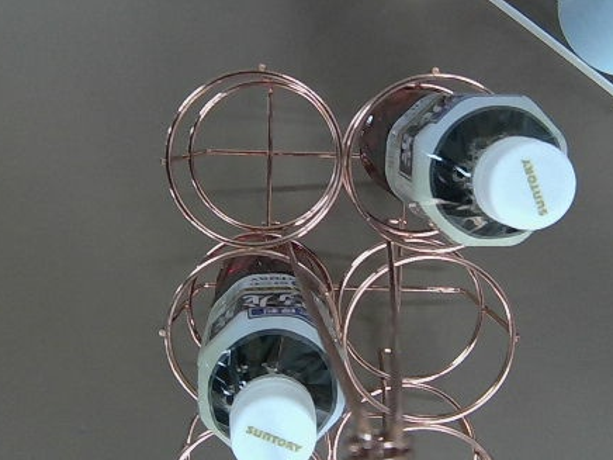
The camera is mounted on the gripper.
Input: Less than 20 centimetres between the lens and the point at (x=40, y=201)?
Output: no
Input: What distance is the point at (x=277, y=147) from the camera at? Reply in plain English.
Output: The point at (x=277, y=147) sits about 46.7 centimetres away.
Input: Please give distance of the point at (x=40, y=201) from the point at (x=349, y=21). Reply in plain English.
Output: approx 26.4 centimetres
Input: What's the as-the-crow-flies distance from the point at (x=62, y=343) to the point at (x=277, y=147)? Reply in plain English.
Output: That's roughly 22.1 centimetres.
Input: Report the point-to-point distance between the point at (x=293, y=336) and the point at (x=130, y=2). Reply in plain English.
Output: Looks like 31.3 centimetres.
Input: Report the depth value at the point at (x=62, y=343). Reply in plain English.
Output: 50.0 centimetres.
